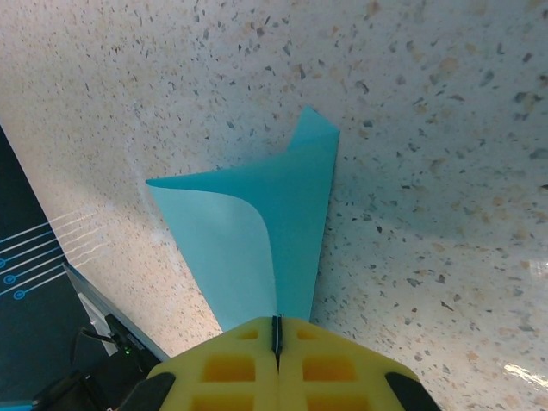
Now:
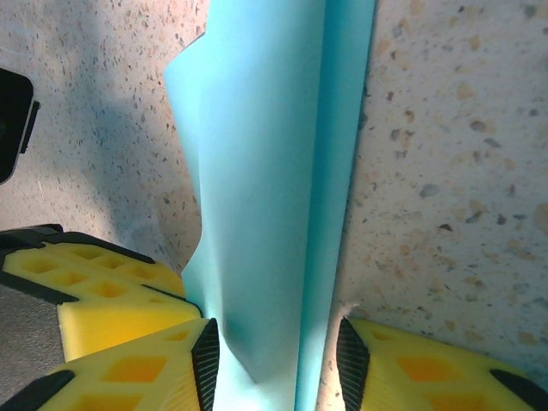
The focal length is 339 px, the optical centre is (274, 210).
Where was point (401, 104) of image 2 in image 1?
[537, 67]
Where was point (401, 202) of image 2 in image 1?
[507, 160]
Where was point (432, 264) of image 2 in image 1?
[522, 215]
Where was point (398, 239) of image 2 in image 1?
[494, 191]
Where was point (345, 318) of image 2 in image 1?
on the gripper
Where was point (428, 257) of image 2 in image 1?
[520, 209]
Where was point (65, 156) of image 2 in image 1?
[95, 62]
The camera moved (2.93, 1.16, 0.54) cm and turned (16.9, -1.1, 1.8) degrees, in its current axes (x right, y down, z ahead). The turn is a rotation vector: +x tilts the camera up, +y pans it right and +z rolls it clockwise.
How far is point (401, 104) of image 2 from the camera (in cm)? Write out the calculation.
In image 1: (537, 67)
Lens distortion: small
Corrected for the turn = (537, 67) rotated by (-16.9, 1.1, -1.8) degrees = (524, 166)
Disparity in x = 524 - 401 = 123 px
Pixels from centre = 524 - 274 = 250 px
Depth = (focal length * move right - pixels from centre * move ahead) / disparity = (339 * 2.93 - 250 * 0.54) / 123 = (993.27 - 135) / 123 = 858.27 / 123 = 7.0 cm
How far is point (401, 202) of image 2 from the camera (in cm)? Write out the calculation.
In image 1: (507, 160)
Lens distortion: small
Corrected for the turn = (507, 160) rotated by (-16.9, 1.1, -1.8) degrees = (516, 253)
Disparity in x = 516 - 401 = 115 px
Pixels from centre = 516 - 274 = 242 px
Depth = (focal length * move right - pixels from centre * move ahead) / disparity = (339 * 2.93 - 242 * 0.54) / 115 = (993.27 - 130.68) / 115 = 862.59 / 115 = 7.5 cm
